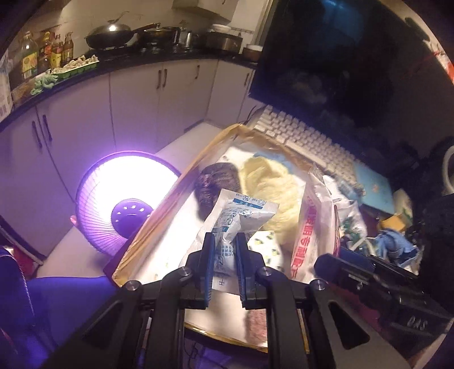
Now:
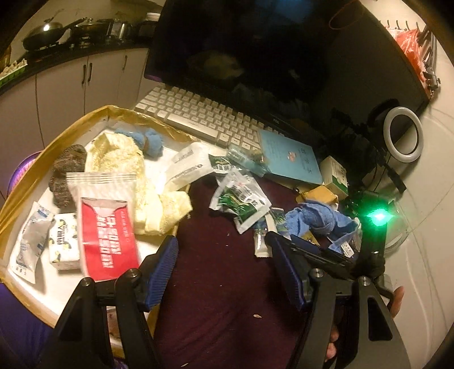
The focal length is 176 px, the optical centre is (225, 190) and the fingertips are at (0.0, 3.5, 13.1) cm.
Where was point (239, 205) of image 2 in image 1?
[351, 231]
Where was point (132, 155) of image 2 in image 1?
[293, 185]
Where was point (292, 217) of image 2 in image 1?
[377, 242]
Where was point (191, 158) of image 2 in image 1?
[326, 191]
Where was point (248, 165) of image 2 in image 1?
[352, 196]
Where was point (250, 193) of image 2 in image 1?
[356, 221]
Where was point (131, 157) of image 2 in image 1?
[293, 186]
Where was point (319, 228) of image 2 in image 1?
[392, 252]
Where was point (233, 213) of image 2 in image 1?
[348, 238]
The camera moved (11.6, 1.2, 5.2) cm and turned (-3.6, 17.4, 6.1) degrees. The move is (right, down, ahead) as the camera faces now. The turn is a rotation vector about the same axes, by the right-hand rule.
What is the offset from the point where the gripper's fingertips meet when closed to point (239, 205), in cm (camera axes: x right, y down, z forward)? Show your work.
Same point in image 1: (351, 231)
Lens distortion: too large to triangulate
Depth by eye ~ 23.9 cm
Right of the camera = (x - centre x) * depth / focal length = (239 - 225) * 23.9 / 176 = 1.9 cm
Down from the camera = (y - centre y) * depth / focal length = (205 - 190) * 23.9 / 176 = 2.0 cm
From the fingertips = (right, down, depth) - fingertips = (1.9, 2.0, 23.9) - (0.0, 3.5, 13.1) = (1.9, -1.5, 10.8) cm
Between the fingers? no
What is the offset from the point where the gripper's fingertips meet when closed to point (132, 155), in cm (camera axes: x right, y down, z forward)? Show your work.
Same point in image 1: (293, 185)
Lens distortion: too large to triangulate
Depth by eye ~ 16.5 cm
Right of the camera ~ -9.9 cm
Down from the camera ~ -3.6 cm
From the fingertips = (right, down, depth) - fingertips = (-9.9, -3.6, 16.5) - (0.0, 3.5, 13.1) = (-9.9, -7.1, 3.4) cm
Between the fingers? no
